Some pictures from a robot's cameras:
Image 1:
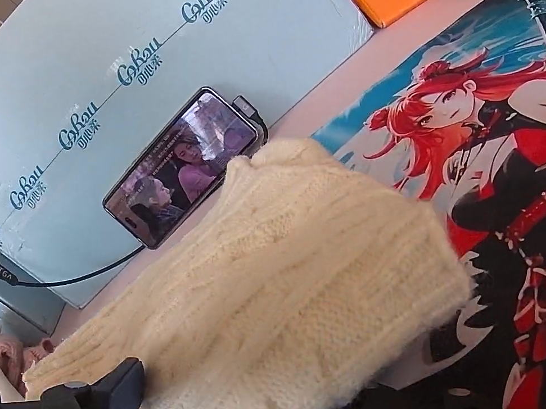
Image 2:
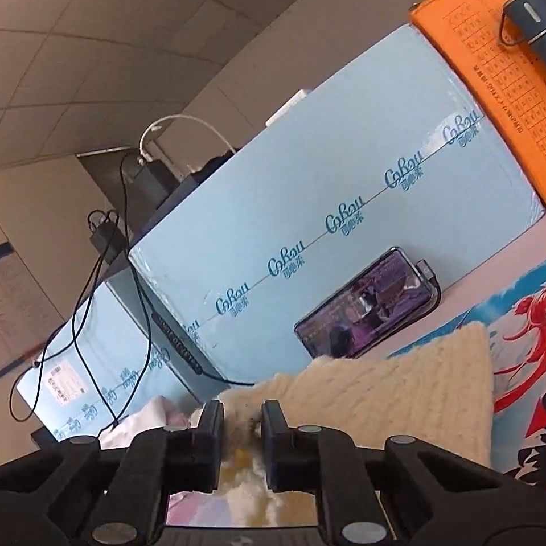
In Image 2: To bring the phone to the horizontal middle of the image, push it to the left.
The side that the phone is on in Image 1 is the left.
